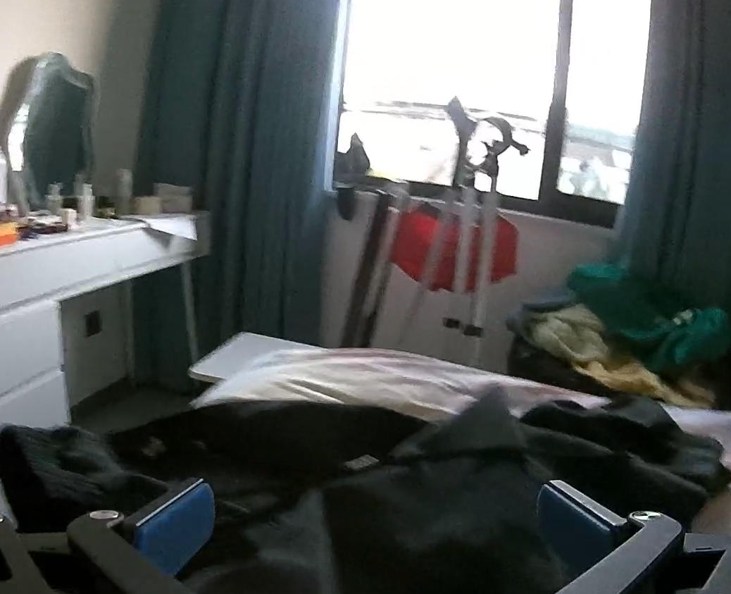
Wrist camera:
Is it the white dresser located at (20, 320) or the point at (656, 295) that's farther from the camera?
Answer:
point at (656, 295)
The point at (514, 110) and the point at (152, 377): distance (meters)?
Answer:
1.82
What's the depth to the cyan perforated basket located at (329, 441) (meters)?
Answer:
no cyan perforated basket visible
